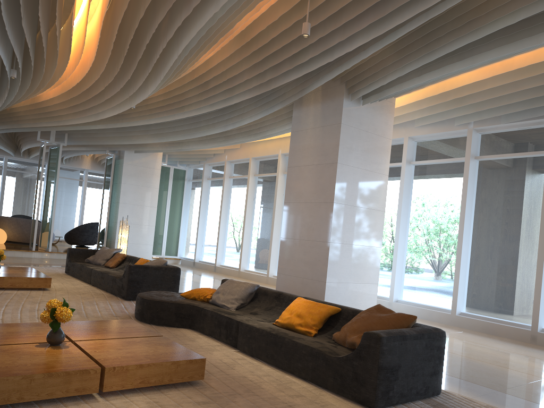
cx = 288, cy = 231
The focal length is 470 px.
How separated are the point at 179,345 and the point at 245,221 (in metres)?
9.66

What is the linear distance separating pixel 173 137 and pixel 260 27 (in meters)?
6.56

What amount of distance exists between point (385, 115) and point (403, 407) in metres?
5.56

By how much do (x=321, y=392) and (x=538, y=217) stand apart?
5461 millimetres

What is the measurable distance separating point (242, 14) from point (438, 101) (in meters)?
4.03

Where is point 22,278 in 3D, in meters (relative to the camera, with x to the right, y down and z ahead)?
(-4.22, 0.75, 7.48)

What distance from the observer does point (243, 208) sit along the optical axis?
1414cm

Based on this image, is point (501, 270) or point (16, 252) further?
point (16, 252)

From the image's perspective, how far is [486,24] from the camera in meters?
4.75

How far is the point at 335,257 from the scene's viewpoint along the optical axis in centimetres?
743

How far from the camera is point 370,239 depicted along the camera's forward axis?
793 centimetres

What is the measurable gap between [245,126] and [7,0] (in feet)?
18.8

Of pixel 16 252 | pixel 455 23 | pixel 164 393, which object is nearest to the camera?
pixel 164 393

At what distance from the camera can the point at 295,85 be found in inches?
295

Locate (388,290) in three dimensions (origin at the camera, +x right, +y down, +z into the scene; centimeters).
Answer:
(206, 123, 969)

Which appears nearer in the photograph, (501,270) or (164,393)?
(164,393)

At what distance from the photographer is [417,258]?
9.21 meters

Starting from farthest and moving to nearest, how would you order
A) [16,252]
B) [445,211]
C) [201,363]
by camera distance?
1. [16,252]
2. [445,211]
3. [201,363]

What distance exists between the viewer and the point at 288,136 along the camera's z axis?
12371 millimetres

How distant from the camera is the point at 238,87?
310 inches

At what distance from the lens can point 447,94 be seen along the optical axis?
7999mm

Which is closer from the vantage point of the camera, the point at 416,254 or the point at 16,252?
the point at 416,254

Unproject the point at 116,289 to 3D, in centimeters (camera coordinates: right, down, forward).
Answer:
(-285, 97, 781)
